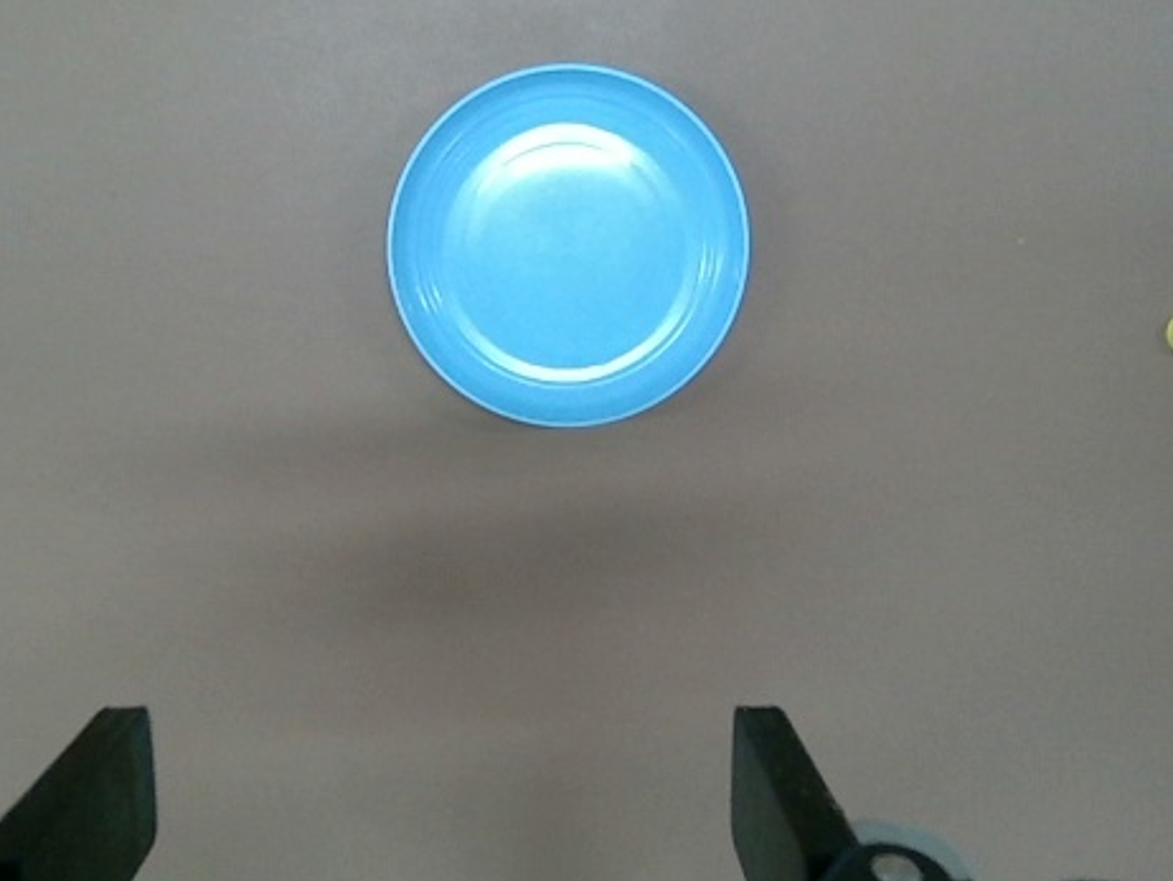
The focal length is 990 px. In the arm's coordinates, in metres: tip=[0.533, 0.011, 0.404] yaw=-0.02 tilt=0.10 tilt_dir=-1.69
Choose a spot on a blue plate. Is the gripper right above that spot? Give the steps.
Blue plate: at (569, 219)
Going straight down, the gripper lands at: (497, 329)
Gap right in the picture: about 0.042 m
Gap up in the picture: about 0.062 m
Picture right, in the arm's axes = (cos(yaw), sin(yaw)) = (cos(-0.02), sin(-0.02)) = (1.000, -0.020)
Picture up, in the arm's axes = (-sin(yaw), cos(yaw)) = (0.020, 1.000)
Move = gap right * picture right + gap up * picture up = 0.042 * (1.000, -0.020) + 0.062 * (0.020, 1.000) = (0.043, 0.061) m
Goal = tip + move = (0.533, 0.011) + (0.043, 0.061) = (0.576, 0.072) m
Distance to move = sqrt(0.043^2 + 0.061^2) = 0.075 m
Lined up (within 0.02 m)? 0.075 >= 0.02, so no
